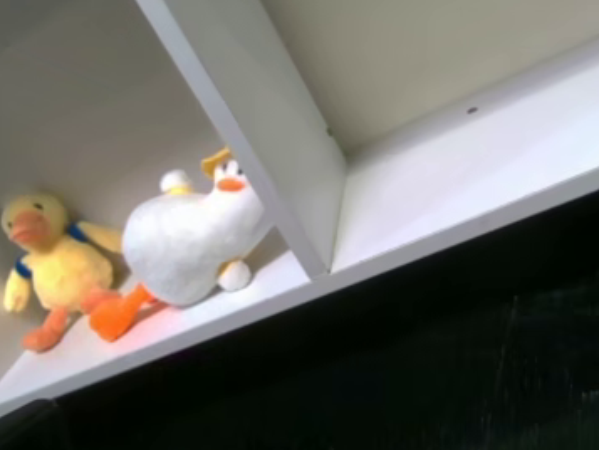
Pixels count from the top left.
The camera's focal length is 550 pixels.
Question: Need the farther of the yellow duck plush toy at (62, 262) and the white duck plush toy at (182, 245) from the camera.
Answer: the yellow duck plush toy

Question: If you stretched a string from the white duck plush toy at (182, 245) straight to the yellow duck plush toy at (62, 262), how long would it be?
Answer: 18 centimetres

